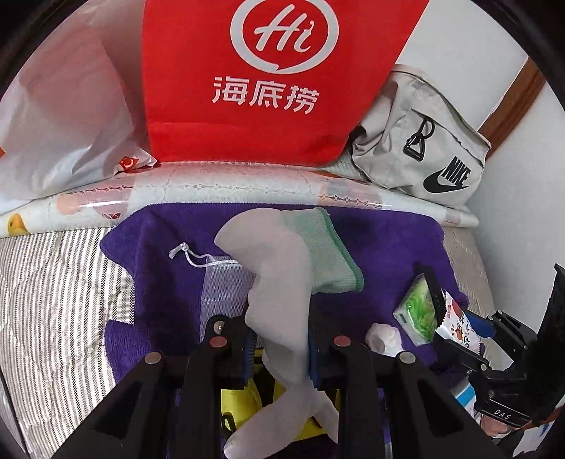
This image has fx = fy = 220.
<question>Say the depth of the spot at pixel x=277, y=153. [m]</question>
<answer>0.224m</answer>
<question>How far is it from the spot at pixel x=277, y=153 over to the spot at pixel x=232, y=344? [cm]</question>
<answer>20.4cm</answer>
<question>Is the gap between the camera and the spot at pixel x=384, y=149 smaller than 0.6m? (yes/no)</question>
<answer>Yes</answer>
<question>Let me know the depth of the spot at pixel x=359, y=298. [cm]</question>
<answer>19.1cm</answer>
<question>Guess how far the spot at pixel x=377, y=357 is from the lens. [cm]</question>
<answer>7.2cm</answer>
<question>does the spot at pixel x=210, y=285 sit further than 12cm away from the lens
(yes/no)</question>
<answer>Yes</answer>
